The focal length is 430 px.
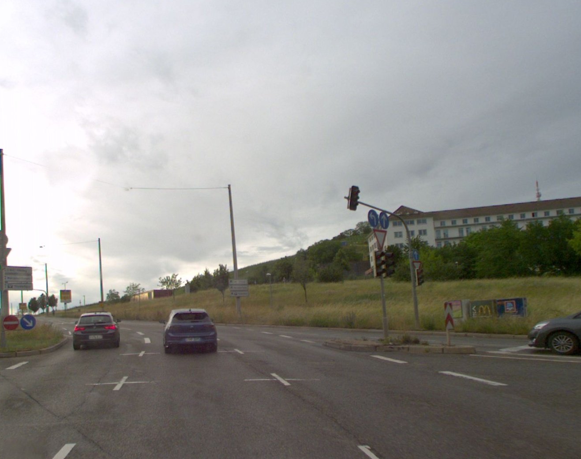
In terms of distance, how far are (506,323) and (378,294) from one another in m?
25.2

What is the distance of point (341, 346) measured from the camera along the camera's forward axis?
46.1ft

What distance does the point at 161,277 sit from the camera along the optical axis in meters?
62.2

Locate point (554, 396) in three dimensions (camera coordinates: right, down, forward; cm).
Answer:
(383, 248, 687)

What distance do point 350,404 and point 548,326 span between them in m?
9.22

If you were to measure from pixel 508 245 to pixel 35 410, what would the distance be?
74706 mm

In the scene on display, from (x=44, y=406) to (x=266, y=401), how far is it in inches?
144

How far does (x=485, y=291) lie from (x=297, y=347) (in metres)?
29.5

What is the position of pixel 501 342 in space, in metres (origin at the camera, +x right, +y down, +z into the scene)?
(7.33, 4.09, 16.49)

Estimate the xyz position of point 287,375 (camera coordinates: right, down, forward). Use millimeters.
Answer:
(-78, 3056, 8889)

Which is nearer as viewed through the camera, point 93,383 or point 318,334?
point 93,383

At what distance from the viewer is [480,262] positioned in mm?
78505

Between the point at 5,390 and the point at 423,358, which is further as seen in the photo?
the point at 423,358

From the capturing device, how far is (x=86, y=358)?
478 inches

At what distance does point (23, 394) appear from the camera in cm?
697

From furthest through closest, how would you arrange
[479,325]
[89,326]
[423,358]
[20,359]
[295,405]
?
[479,325] > [89,326] > [20,359] > [423,358] > [295,405]

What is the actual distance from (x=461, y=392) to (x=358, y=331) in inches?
672

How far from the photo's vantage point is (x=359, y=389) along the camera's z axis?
731cm

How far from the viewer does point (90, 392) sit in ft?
23.9

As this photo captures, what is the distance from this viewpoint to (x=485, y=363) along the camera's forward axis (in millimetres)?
10466

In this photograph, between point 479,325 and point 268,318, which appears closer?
point 479,325

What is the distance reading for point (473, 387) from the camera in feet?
24.4

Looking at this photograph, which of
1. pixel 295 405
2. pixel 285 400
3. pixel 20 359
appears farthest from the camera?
pixel 20 359
